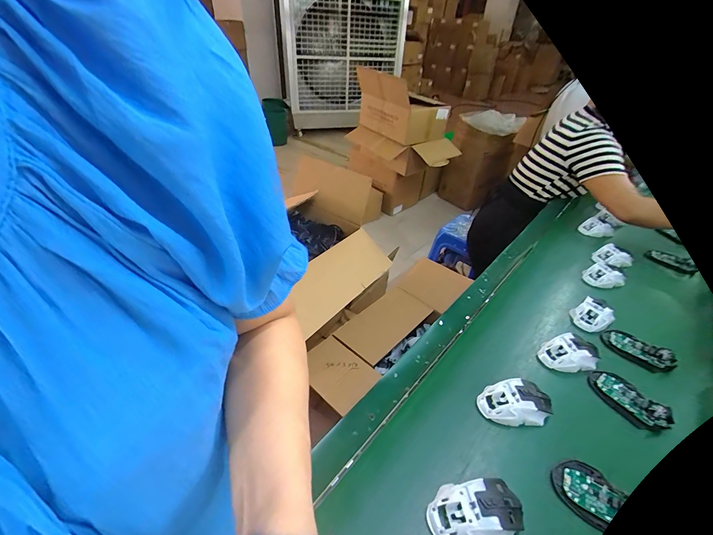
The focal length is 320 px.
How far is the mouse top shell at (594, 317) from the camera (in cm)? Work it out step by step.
Endpoints: (579, 303), (605, 329)
Real size ≈ 7.7 cm
Size in pixels = √((605 − 579)² + (329 − 303)²) = 37 px
Depth = focal length × real size / size in pixels = 320 × 7.7 / 37 = 66.6 cm
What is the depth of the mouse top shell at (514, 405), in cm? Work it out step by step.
Endpoints: (475, 402), (551, 402)
Real size ≈ 12.0 cm
Size in pixels = 551 − 475 = 76 px
Depth = focal length × real size / size in pixels = 320 × 12.0 / 76 = 50.5 cm
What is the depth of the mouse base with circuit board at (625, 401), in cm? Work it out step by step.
Endpoints: (588, 376), (670, 428)
Real size ≈ 16.2 cm
Size in pixels = √((670 − 588)² + (428 − 376)²) = 97 px
Depth = focal length × real size / size in pixels = 320 × 16.2 / 97 = 53.4 cm
